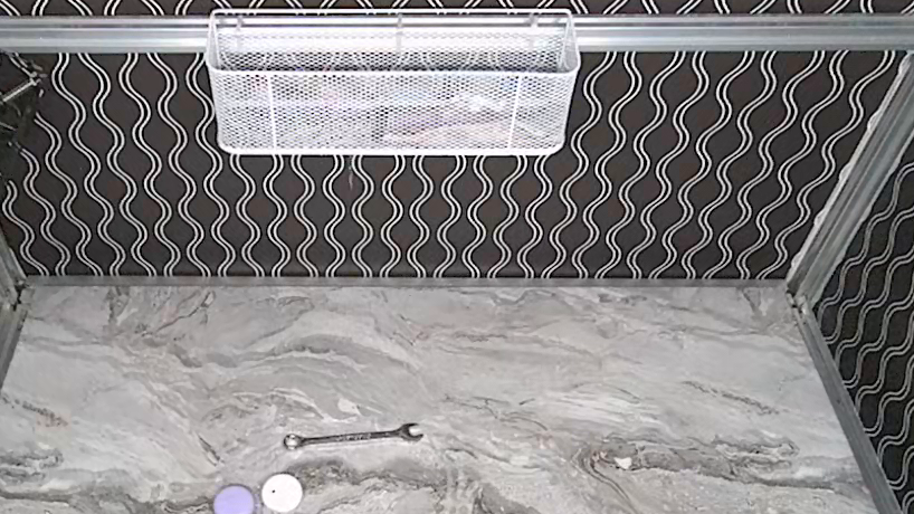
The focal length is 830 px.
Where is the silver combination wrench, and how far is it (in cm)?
(409, 431), 106.3 cm
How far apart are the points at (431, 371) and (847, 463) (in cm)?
53.1
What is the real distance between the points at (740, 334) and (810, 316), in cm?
17.0
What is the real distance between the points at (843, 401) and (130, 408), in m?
0.98
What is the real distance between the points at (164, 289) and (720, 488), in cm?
79.9
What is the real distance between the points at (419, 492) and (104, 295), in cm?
55.1
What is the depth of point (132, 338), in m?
1.17
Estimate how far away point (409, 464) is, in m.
1.04
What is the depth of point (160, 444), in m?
1.06
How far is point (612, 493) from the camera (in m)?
1.02
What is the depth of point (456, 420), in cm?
107.8
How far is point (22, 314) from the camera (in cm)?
119.7
